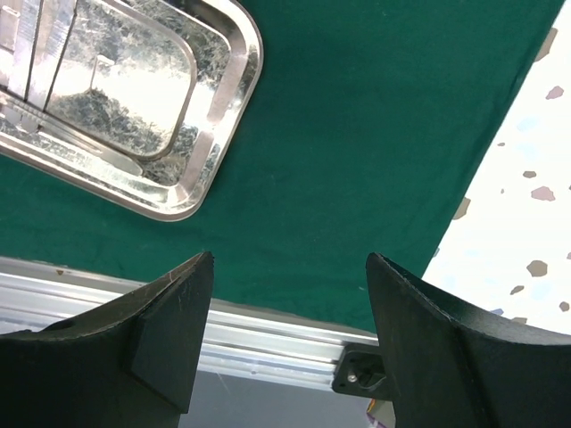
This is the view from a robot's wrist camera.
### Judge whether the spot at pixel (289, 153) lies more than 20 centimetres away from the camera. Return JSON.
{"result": true}

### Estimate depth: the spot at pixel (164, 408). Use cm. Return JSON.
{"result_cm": 9.3}

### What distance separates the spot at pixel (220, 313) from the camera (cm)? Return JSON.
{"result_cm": 33.7}

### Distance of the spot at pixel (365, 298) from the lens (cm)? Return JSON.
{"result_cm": 31.8}

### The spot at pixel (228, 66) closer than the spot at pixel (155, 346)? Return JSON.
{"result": false}

